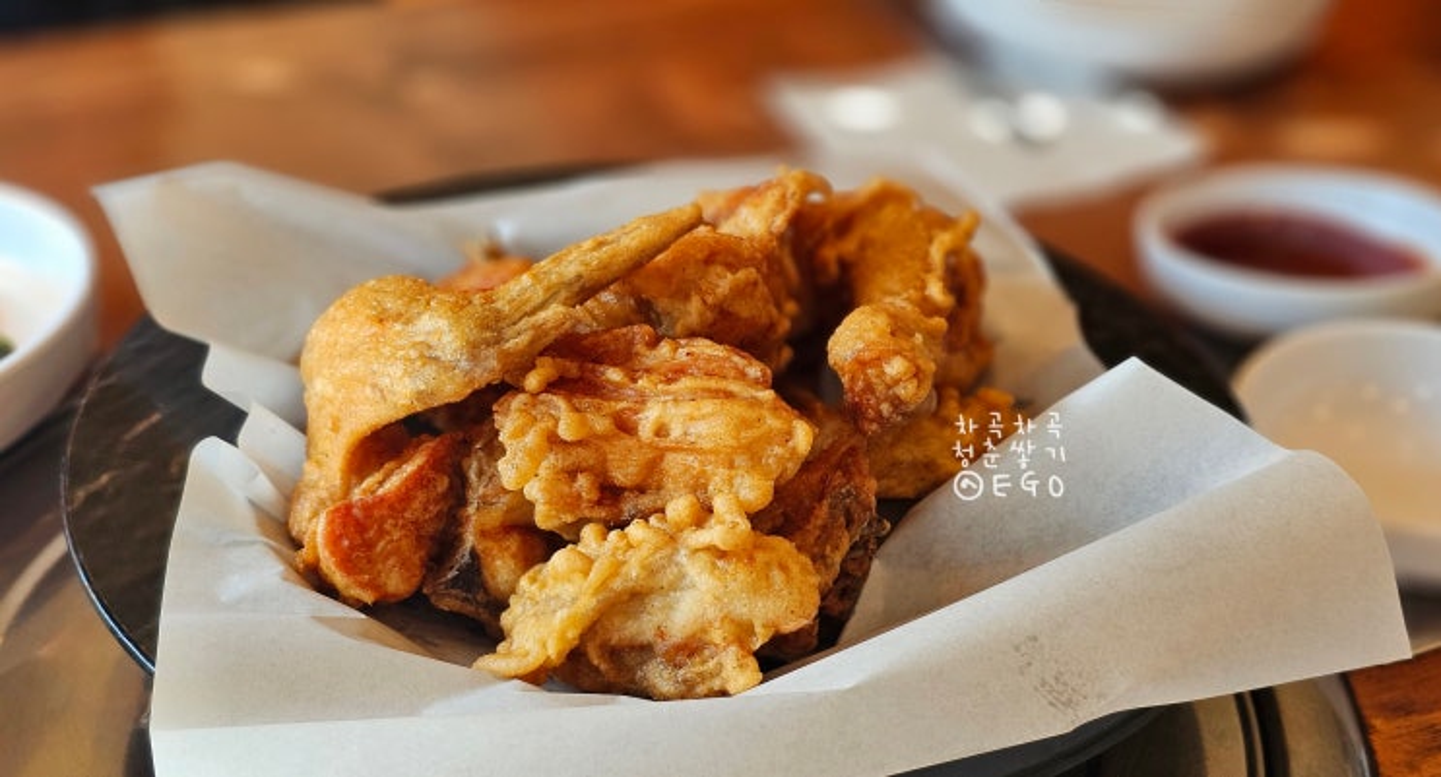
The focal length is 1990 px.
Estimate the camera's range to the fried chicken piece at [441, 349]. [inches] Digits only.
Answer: 17.4
